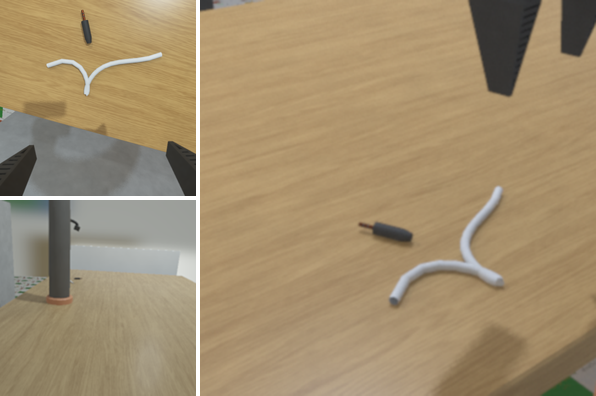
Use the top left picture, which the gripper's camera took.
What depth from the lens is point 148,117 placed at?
0.27 metres

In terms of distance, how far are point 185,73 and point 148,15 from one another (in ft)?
0.34

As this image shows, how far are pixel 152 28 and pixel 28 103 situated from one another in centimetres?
23.5

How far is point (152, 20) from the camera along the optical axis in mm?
218

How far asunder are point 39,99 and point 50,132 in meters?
0.57

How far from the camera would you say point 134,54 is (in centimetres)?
23.5

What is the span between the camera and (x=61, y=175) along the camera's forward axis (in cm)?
58.0

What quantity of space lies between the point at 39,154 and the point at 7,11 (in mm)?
569

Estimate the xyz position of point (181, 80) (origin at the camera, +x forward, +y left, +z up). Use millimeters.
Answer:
(244, -131, 27)

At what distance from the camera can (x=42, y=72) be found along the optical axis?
0.25 meters

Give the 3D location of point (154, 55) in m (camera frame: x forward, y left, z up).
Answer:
(0.228, -0.083, 0.062)

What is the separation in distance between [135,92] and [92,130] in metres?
0.10

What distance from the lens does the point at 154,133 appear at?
0.28 m

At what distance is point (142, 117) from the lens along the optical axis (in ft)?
0.88

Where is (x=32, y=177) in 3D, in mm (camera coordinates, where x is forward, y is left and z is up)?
(541, 232, -281)

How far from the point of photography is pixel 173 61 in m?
0.24

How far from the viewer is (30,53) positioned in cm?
24.3
